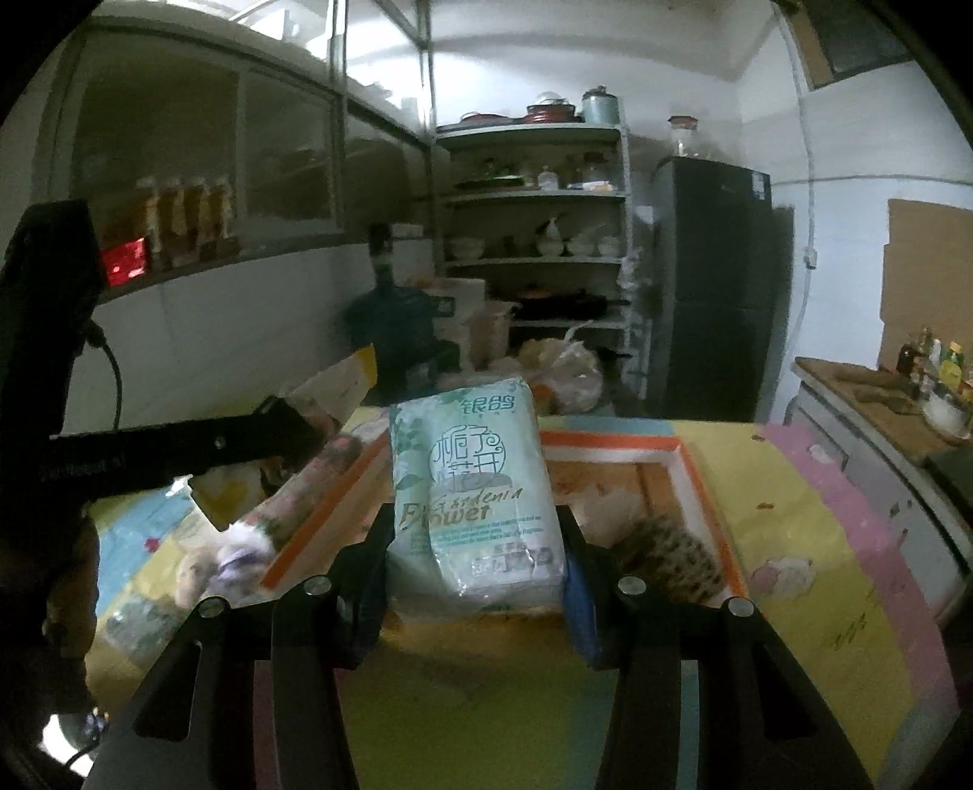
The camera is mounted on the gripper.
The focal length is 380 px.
Is it wrong to say that the speckled soft toy sits right of the green tissue pack from the camera's point of view?
=> no
A hand sweeping in sideways from the left side of the frame would come level with which one first, the speckled soft toy or the green tissue pack?
=> the green tissue pack
